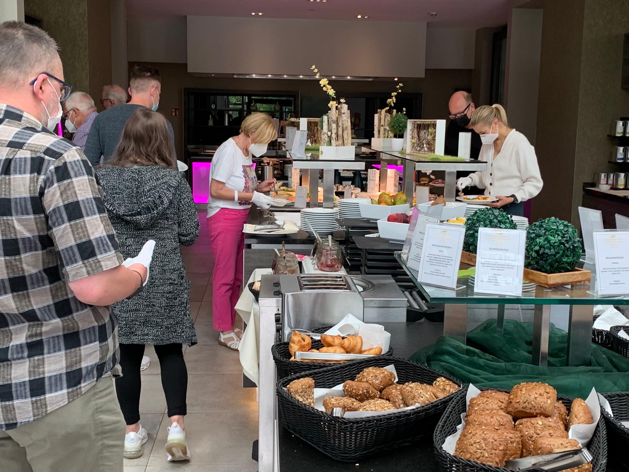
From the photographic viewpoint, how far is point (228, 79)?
13.0 meters

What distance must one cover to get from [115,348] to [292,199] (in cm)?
349

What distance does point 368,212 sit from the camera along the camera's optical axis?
3.60 metres

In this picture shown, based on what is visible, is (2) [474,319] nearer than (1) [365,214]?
Yes

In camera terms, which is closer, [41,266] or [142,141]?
[41,266]

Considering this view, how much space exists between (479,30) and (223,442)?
1093 cm

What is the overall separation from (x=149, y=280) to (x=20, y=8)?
8.25 feet

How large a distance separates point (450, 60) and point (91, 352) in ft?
39.4

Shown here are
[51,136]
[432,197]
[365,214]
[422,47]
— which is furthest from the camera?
[422,47]

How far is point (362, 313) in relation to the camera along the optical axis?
218cm

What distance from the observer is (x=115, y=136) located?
162 inches

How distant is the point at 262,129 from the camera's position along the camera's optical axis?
15.1ft

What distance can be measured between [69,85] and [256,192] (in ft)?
8.84

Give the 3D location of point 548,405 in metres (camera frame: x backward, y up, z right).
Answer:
(-1.38, -0.36, 0.49)

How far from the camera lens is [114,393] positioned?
1768 mm

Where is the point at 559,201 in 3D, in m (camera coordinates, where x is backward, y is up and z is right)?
(-8.55, 0.45, 3.22)

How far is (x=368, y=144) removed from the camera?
414 inches

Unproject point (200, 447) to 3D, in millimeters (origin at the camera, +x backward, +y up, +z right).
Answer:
(-3197, -1038, -561)

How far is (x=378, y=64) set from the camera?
11.4 meters

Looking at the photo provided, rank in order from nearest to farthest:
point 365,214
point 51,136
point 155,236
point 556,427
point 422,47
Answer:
point 556,427, point 51,136, point 155,236, point 365,214, point 422,47

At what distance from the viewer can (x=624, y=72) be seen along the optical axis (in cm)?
769

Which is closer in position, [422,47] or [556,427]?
[556,427]

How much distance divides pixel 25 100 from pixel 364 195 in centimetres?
360
